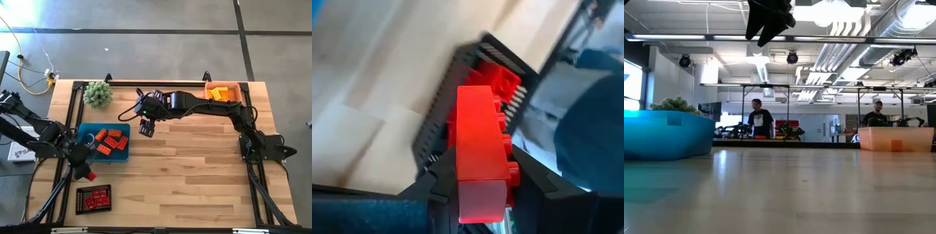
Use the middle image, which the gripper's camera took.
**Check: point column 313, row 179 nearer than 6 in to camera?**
no

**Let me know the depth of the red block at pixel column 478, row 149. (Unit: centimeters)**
8.9 cm

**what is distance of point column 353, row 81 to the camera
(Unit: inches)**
7.2 in

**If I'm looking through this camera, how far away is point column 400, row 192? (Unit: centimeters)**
6.0 cm

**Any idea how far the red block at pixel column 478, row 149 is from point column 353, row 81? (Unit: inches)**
5.8 in

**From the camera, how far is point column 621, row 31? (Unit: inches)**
83.2 in

